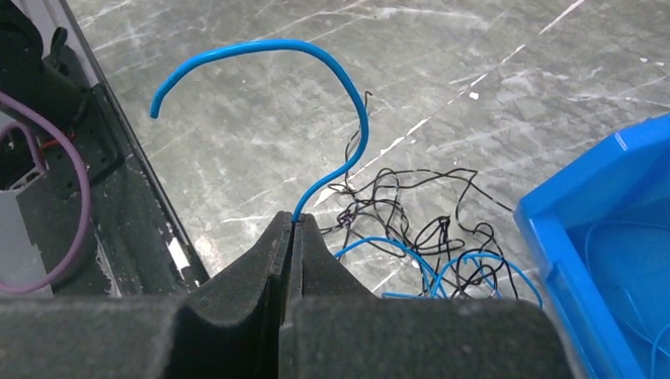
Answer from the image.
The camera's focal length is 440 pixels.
Prompt: Not the pixel distance, the real one: how far is the surface at x=462, y=64 from the surface at x=147, y=24?
Response: 349 mm

Prompt: distance the surface at x=640, y=238 and the surface at x=251, y=132
Response: 297 mm

Prompt: Tell me how far into the scene the surface at x=412, y=24 sits, measured from the camera.
Response: 391 mm

Prompt: Find which of the surface at x=147, y=24 and the surface at x=251, y=132 lies farther from the camera.
Response: The surface at x=147, y=24

Prompt: Tell me how far into the scene the surface at x=640, y=238 sits, measured from the camera.
Response: 285 mm

Prompt: Does the surface at x=420, y=85 sit beyond the 600 mm mark from the camera? Reply YES or NO.
Response: NO

Prompt: How far off is the surface at x=475, y=247 from whoever took this picture?
Response: 309 mm

